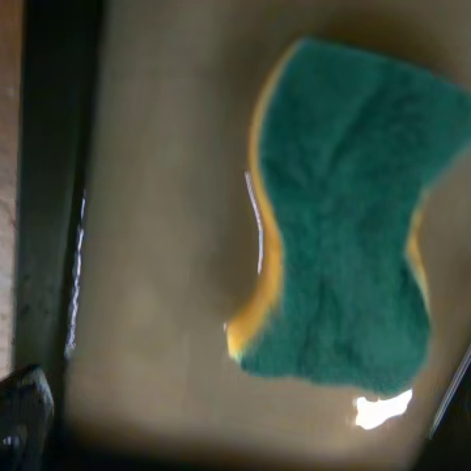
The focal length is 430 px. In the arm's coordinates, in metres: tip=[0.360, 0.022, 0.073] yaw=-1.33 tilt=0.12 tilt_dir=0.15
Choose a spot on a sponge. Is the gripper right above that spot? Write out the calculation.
Sponge: pixel (364, 124)
Where the gripper would land: (259, 275)
Error right in the image: about 0.032 m
Error up in the image: about 0.053 m
Image right, in the arm's axes = (cos(yaw), sin(yaw)) = (cos(-1.33), sin(-1.33)) = (0.238, -0.971)
Image up, in the arm's axes = (-sin(yaw), cos(yaw)) = (0.971, 0.238)
Move = error right * image right + error up * image up = 0.032 * (0.238, -0.971) + 0.053 * (0.971, 0.238) = (0.059, -0.018) m
Target = tip + move = (0.360, 0.022) + (0.059, -0.018) = (0.419, 0.004) m
Distance to move = sqrt(0.059^2 + (-0.018)^2) = 0.062 m
Lined up (within 0.02 m)? 0.062 >= 0.02, so no
